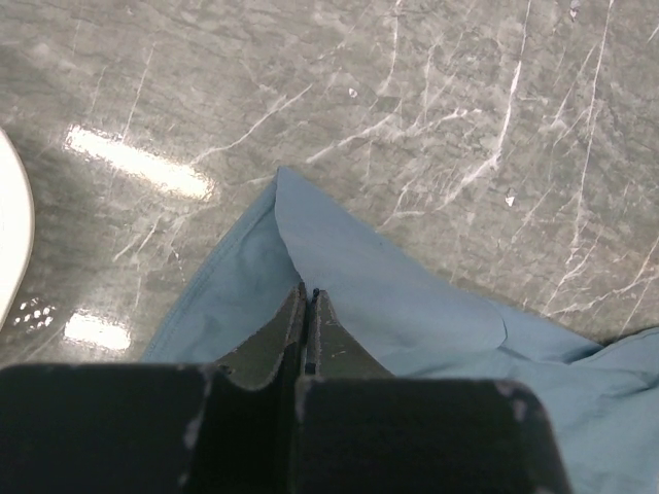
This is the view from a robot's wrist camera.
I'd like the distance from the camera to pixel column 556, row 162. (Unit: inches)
15.2

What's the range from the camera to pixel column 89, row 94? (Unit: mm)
252

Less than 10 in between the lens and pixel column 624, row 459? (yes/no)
no

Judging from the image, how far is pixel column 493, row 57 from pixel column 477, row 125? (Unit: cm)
6.4

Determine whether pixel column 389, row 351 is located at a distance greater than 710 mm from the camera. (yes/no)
no

